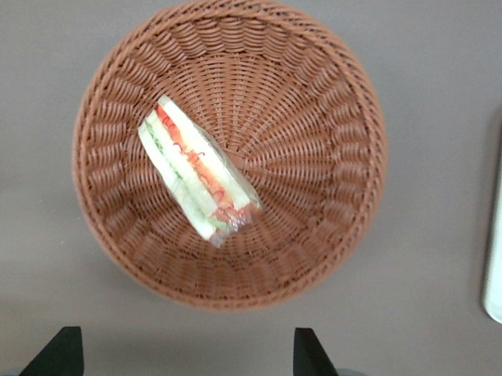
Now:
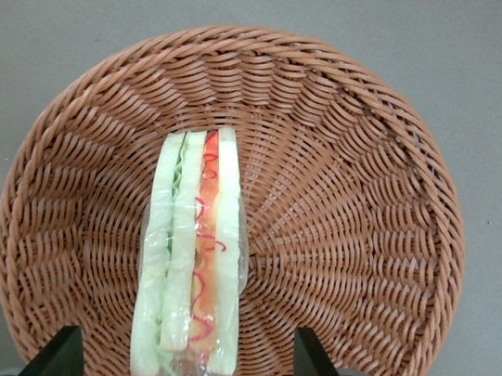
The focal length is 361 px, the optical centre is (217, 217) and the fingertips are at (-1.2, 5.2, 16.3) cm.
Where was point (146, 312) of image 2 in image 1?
[190, 210]
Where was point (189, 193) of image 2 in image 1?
[169, 145]
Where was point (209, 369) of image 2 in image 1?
[236, 207]
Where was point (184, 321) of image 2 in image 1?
[209, 198]
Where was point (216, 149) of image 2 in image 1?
[165, 113]
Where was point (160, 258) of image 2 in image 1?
[178, 184]
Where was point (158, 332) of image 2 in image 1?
[201, 213]
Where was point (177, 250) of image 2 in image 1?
[184, 174]
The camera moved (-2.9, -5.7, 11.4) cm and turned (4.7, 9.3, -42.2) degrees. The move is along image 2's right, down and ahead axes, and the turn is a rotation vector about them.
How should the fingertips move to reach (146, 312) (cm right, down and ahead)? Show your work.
Same point in image 1: (190, 210)
Lens distortion: small
With the camera's turn undone = (190, 210) rotated by (-4.7, -9.3, 42.2) degrees = (137, 200)
Disparity in y = 200 − 312 = -112 px
Pixels from centre = 200 − 217 = -17 px
Depth = (focal length × move down − pixels from centre × move ahead) / disparity = (361 × (-5.7) − (-17) × 11.4) / (-112) = (-2057.7 − (-193.8)) / (-112) = -1863.9 / (-112) = 16.6 cm
Right of the camera = (x − centre x) × depth / focal length = (146 − 217) × 16.6 / 361 = -3.3 cm
Down from the camera = (y − centre y) × depth / focal length = (312 − 217) × 16.6 / 361 = 4.4 cm
Offset = (right, down, depth) − fingertips = (-3.3, 4.4, 16.6) − (-1.2, 5.2, 16.3) = (-2.1, -0.8, 0.3) cm
If I closed now, would that point be between the fingertips? maybe
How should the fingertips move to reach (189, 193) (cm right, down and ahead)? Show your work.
Same point in image 1: (169, 145)
Lens distortion: small
With the camera's turn undone = (169, 145) rotated by (-4.7, -9.3, 42.2) degrees = (166, 137)
Disparity in y = 137 − 193 = -56 px
Pixels from centre = 137 − 217 = -80 px
Depth = (focal length × move down − pixels from centre × move ahead) / disparity = (361 × (-5.7) − (-80) × 11.4) / (-56) = (-2057.7 − (-912)) / (-56) = -1145.7 / (-56) = 20.5 cm
Right of the camera = (x − centre x) × depth / focal length = (189 − 217) × 20.5 / 361 = -1.6 cm
Down from the camera = (y − centre y) × depth / focal length = (193 − 217) × 20.5 / 361 = -1.4 cm
Offset = (right, down, depth) − fingertips = (-1.6, -1.4, 20.5) − (-1.2, 5.2, 16.3) = (-0.4, -6.6, 4.2) cm
If I closed now, would that point be between the fingertips? no
